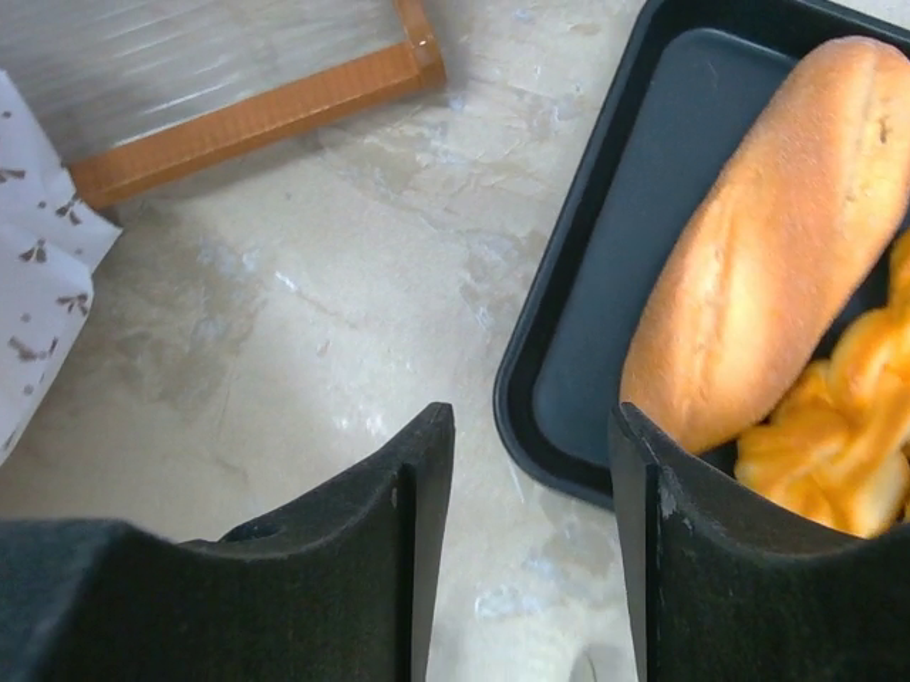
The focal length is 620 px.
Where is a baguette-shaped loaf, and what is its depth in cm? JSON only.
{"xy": [795, 219], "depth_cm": 23.2}
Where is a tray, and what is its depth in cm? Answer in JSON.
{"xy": [713, 56], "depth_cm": 29.0}
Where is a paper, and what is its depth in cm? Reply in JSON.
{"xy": [17, 242], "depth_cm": 20.6}
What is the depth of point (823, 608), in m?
0.047
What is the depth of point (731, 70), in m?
0.289
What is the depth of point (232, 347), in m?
0.269
